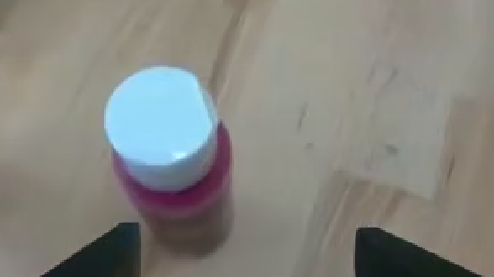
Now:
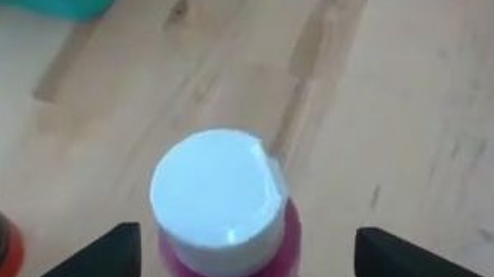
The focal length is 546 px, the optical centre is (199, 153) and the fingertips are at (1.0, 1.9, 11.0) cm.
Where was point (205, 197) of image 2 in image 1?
[151, 126]
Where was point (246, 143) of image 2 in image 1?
[186, 81]
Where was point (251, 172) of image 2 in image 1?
[190, 106]
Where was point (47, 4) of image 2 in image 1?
out of view
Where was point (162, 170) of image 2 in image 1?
[114, 102]
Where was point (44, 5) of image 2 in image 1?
out of view
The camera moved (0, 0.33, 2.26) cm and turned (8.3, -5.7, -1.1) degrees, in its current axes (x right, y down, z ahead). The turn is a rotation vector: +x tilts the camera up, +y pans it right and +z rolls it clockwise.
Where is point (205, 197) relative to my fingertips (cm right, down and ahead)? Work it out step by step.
Match in image 1: (151, 126)
Lens distortion: small
Corrected for the turn = (151, 126) rotated by (-8.3, 5.7, 1.1) degrees = (205, 205)
Parallax in y = 205 - 197 = 8 px, too small to triangulate
Depth ≈ 10.6 cm
Right of the camera = (x - centre x) * depth / focal length = (205 - 199) * 10.6 / 546 = 0.1 cm
Down from the camera = (y - centre y) * depth / focal length = (197 - 153) * 10.6 / 546 = 0.9 cm
From the fingertips = (right, down, depth) - fingertips = (0.1, 0.9, 10.6) - (1.0, 1.9, 11.0) = (-0.9, -1.0, -0.4) cm
Would the fingertips close on that exact spot? maybe
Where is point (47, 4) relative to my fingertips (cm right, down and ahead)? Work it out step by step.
Match in image 1: out of view, so can't triangulate
Depth ≈ 26.6 cm
Right of the camera = (x - centre x) * depth / focal length = (47 - 199) * 26.6 / 546 = -7.4 cm
Down from the camera = (y - centre y) * depth / focal length = (4 - 153) * 26.6 / 546 = -7.3 cm
From the fingertips = (right, down, depth) - fingertips = (-7.4, -7.3, 26.6) - (1.0, 1.9, 11.0) = (-8.4, -9.2, 15.6) cm
Would the fingertips close on that exact spot? no
